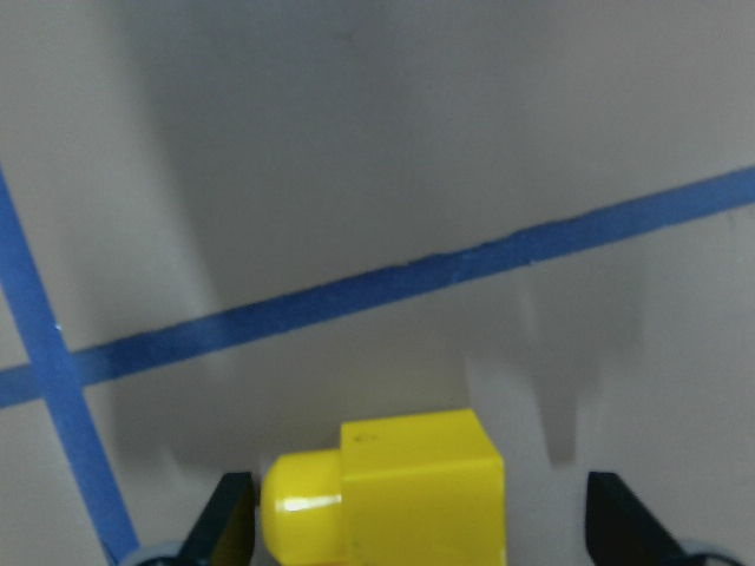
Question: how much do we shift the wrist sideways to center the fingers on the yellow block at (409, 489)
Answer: 0.005 meters to the left

